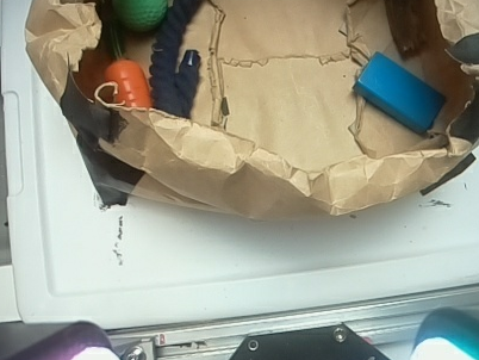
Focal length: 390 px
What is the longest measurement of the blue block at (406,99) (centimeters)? About 6.1 cm.
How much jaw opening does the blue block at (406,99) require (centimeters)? About 3.3 cm.
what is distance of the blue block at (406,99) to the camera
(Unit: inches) Depth: 10.9 in.
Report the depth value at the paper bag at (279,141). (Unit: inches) Somewhere near 11.8 in.
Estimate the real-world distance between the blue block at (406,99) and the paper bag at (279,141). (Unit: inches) 3.8 in
